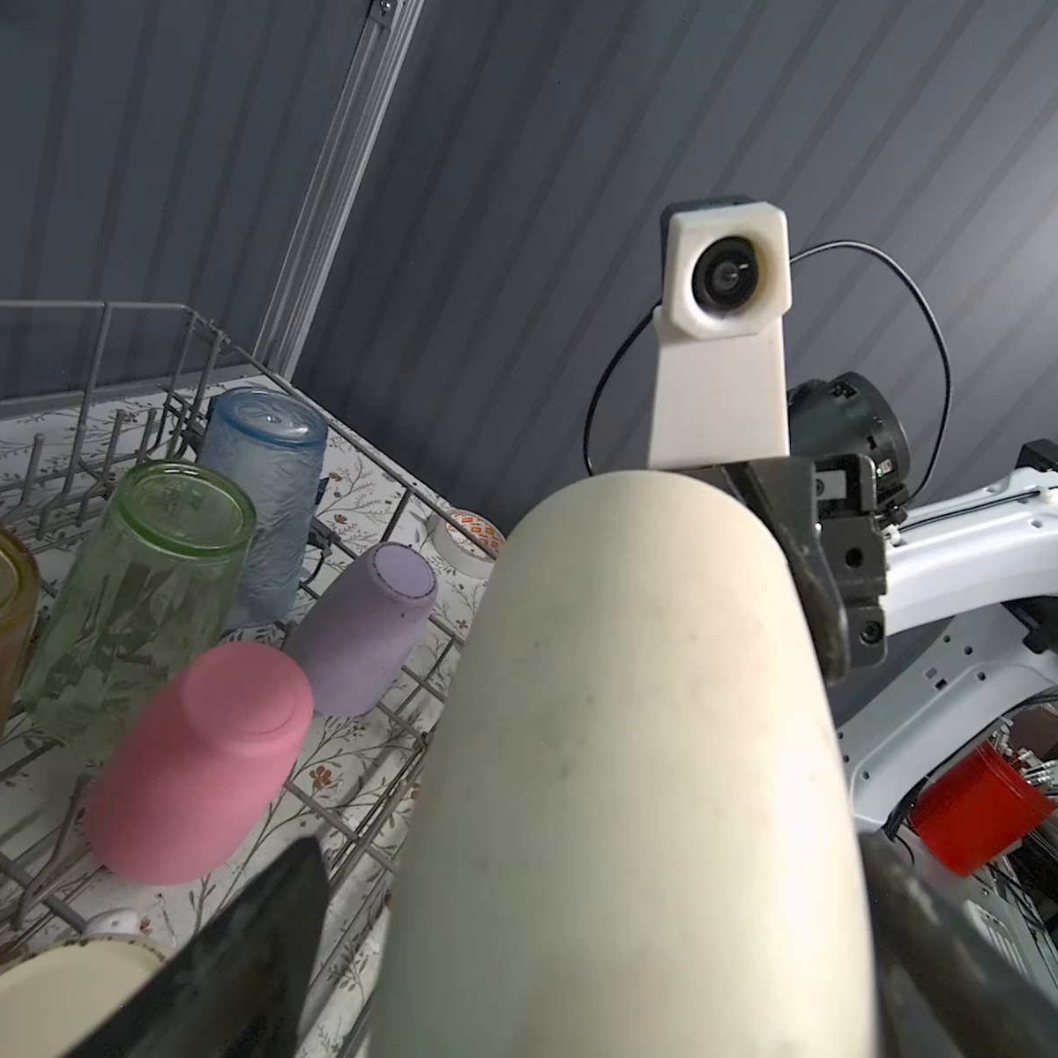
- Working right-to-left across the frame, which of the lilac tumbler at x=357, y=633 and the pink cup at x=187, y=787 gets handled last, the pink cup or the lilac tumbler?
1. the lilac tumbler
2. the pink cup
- 2.
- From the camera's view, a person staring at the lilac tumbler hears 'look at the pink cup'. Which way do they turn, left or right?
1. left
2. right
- 1.
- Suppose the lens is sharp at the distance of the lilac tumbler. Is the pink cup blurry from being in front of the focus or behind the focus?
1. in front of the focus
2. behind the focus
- 1.
